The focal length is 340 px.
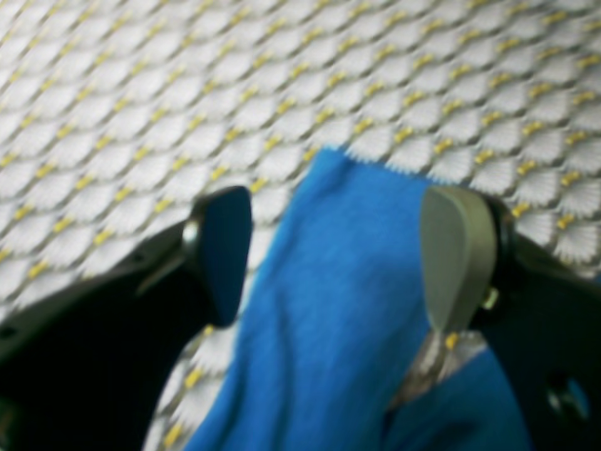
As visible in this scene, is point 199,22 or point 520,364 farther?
point 199,22

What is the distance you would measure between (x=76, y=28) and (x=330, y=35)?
0.18 metres

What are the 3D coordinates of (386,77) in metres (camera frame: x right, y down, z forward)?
(0.057, -0.097, 0.218)

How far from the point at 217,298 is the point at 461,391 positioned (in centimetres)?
13.5

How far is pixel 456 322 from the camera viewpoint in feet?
0.27

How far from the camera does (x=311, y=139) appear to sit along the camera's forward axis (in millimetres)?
213

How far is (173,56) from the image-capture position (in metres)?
0.24

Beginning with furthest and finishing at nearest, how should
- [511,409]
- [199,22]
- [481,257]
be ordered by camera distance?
[199,22]
[511,409]
[481,257]

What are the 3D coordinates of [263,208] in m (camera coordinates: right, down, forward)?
(-0.021, -0.010, 0.203)

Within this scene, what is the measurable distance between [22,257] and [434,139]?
0.823 ft

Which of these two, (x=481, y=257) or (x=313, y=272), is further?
(x=313, y=272)

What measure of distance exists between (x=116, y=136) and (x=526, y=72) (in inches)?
10.48

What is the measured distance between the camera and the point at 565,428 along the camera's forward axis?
0.06 metres

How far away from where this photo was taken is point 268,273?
7.50 inches

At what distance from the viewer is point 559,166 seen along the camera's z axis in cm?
18.9

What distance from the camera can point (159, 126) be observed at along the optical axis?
0.23m

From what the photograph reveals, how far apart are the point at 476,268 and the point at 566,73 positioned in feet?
0.71

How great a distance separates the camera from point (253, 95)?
226 mm

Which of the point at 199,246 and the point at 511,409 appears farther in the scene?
the point at 511,409

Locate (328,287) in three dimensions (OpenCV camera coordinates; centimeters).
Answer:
(1.6, 3.4, 18.4)

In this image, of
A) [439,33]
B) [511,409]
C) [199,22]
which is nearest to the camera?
[511,409]

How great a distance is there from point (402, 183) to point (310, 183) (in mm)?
55

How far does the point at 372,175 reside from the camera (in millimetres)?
202
